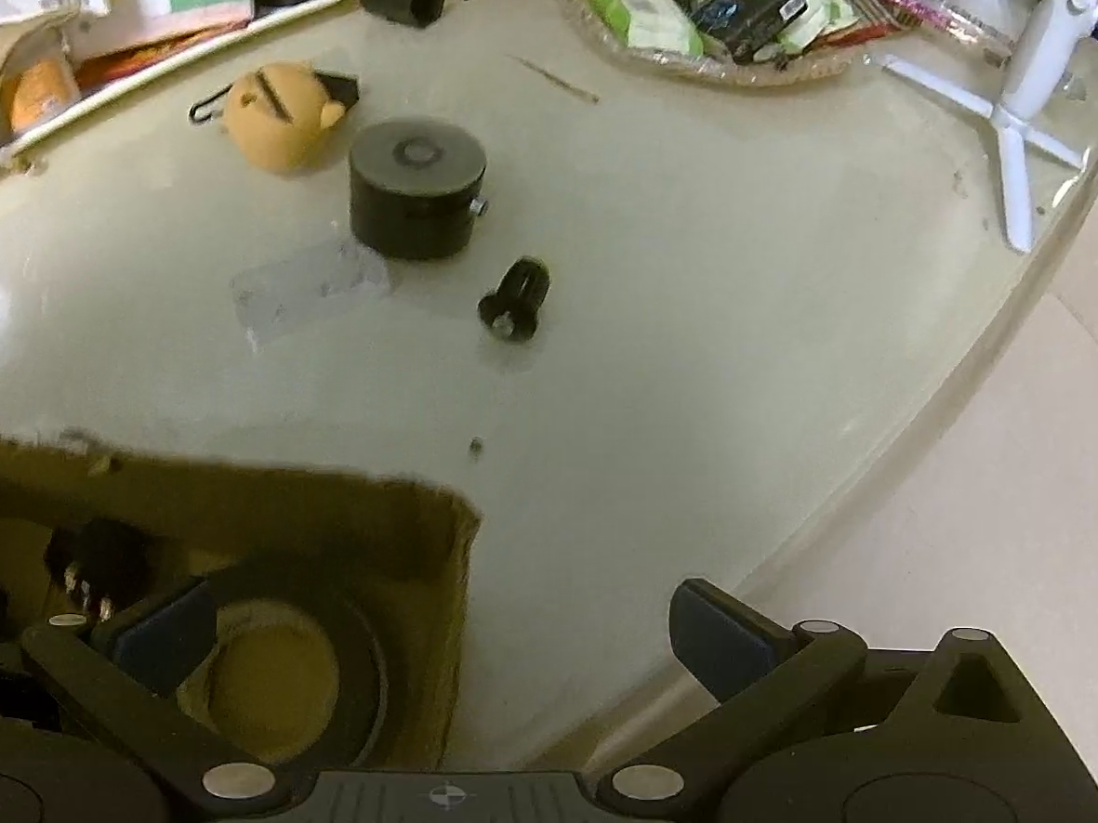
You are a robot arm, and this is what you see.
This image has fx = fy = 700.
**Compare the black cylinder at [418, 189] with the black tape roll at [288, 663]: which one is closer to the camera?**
the black tape roll

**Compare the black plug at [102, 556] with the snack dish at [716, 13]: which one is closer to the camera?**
the black plug

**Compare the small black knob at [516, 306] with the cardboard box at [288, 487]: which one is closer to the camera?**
the cardboard box

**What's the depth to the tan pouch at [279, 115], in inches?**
about 12.3 in

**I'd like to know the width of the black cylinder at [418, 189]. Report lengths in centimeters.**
about 5.5 cm

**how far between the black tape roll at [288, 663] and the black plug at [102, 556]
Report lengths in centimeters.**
about 7.4 cm

